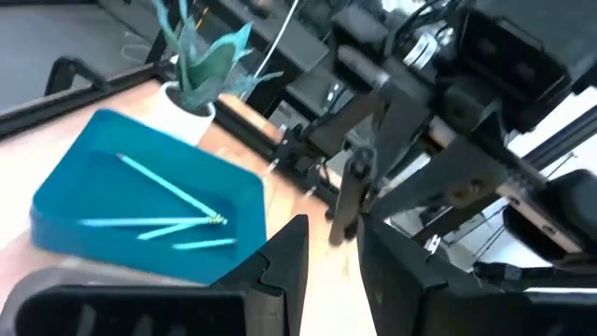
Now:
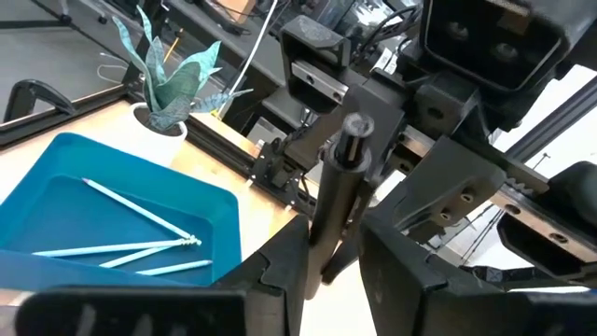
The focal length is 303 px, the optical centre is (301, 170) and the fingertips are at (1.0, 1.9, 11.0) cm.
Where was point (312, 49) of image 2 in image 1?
[357, 39]
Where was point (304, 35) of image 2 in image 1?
[352, 25]
